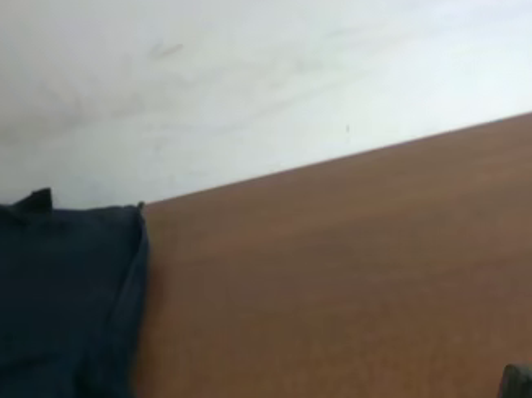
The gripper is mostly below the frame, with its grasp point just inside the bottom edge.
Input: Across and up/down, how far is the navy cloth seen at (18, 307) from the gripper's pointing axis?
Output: left: 17 cm; down: 17 cm
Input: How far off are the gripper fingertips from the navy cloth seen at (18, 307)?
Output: 35 cm
